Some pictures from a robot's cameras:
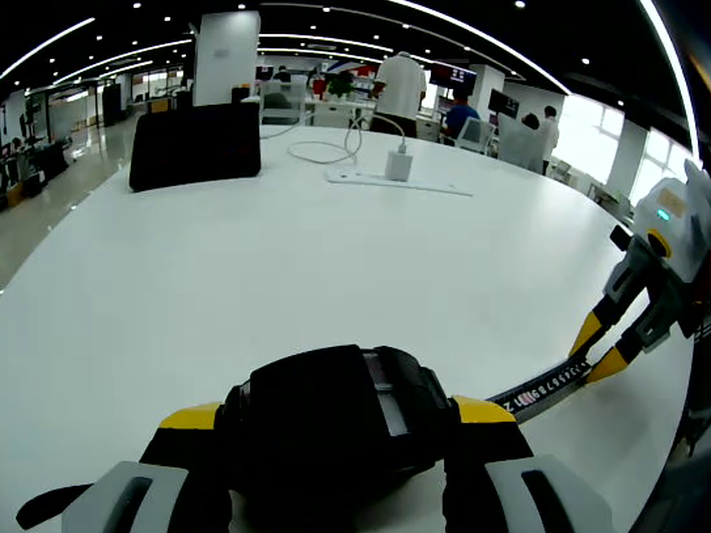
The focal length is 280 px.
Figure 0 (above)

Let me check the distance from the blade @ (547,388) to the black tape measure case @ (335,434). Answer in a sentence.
Going straight from the blade @ (547,388) to the black tape measure case @ (335,434) covers 19 cm.
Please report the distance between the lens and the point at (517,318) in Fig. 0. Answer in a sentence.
The camera's distance to the point at (517,318) in Fig. 0 comes out to 24 cm.
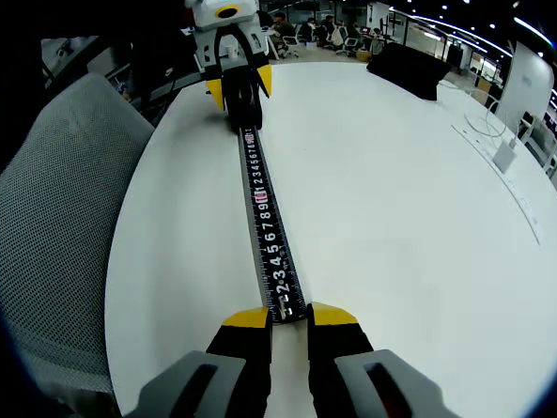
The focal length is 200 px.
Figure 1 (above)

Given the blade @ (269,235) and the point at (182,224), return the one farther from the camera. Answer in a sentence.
Ranking the blade @ (269,235) and the point at (182,224) by depth, the farther comes out as the point at (182,224).
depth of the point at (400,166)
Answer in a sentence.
Seen from the camera, the point at (400,166) lies at a depth of 20 cm.
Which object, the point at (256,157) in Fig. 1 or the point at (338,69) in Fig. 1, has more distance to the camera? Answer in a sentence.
Comparing the point at (256,157) in Fig. 1 with the point at (338,69) in Fig. 1, the object at greater depth is the point at (338,69) in Fig. 1.
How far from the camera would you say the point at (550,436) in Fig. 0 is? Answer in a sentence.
The camera is separated from the point at (550,436) in Fig. 0 by 13 cm.
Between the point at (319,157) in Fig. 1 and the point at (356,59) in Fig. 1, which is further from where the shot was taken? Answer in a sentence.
As for the point at (356,59) in Fig. 1 and the point at (319,157) in Fig. 1, the farther away is the point at (356,59) in Fig. 1.
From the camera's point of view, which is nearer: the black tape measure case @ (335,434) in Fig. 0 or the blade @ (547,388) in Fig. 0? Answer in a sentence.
Of the two, the black tape measure case @ (335,434) in Fig. 0 and the blade @ (547,388) in Fig. 0, the one nearest the camera is the black tape measure case.
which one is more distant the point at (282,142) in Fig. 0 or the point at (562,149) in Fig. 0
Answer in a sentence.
Of the point at (282,142) in Fig. 0 and the point at (562,149) in Fig. 0, the more distant from the viewpoint is the point at (562,149) in Fig. 0.
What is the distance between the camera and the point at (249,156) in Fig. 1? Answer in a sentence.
Judging by eye, the point at (249,156) in Fig. 1 is 21 cm from the camera.
